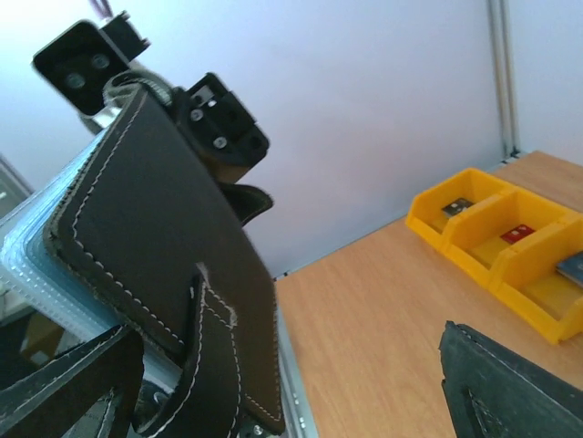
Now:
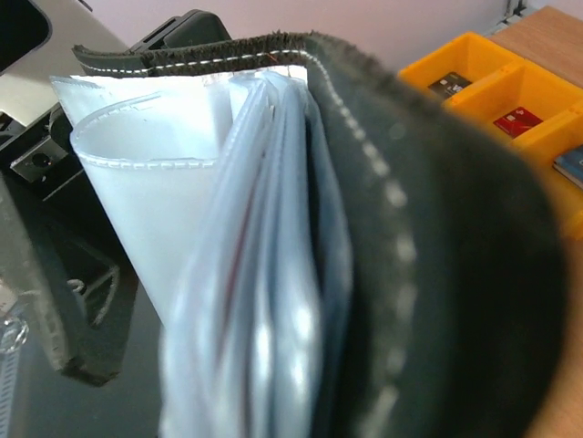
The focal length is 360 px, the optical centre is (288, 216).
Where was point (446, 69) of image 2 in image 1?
[456, 196]
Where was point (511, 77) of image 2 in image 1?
[507, 199]
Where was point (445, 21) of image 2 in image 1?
[453, 161]
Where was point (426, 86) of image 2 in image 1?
[440, 208]
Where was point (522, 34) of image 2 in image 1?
[518, 170]
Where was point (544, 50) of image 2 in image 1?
[538, 182]
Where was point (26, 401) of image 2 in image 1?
out of view
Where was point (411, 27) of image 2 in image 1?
[425, 165]
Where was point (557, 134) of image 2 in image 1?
[549, 241]
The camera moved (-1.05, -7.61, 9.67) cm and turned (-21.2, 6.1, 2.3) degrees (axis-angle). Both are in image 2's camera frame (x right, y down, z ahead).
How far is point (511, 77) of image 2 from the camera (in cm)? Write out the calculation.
In image 1: (507, 199)
Lens distortion: small
With the camera's turn undone = (507, 199) rotated by (21.2, -6.1, -2.3) degrees = (471, 53)
Disparity in x = 471 - 511 = -40 px
Pixels from centre = 471 - 288 = 183 px
Depth = (focal length × move right - pixels from centre × move ahead) / disparity = (360 × (-1.05) - 183 × 9.67) / (-40) = (-378 - 1769.61) / (-40) = -2147.61 / (-40) = 53.7 cm
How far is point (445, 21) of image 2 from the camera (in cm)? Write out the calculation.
In image 1: (453, 161)
Lens distortion: small
With the camera's turn undone = (453, 161) rotated by (21.2, -6.1, -2.3) degrees = (422, 8)
Disparity in x = 422 - 445 = -23 px
Pixels from centre = 422 - 288 = 134 px
Depth = (focal length × move right - pixels from centre × move ahead) / disparity = (360 × (-1.05) - 134 × 9.67) / (-23) = (-378 - 1295.78) / (-23) = -1673.78 / (-23) = 72.8 cm
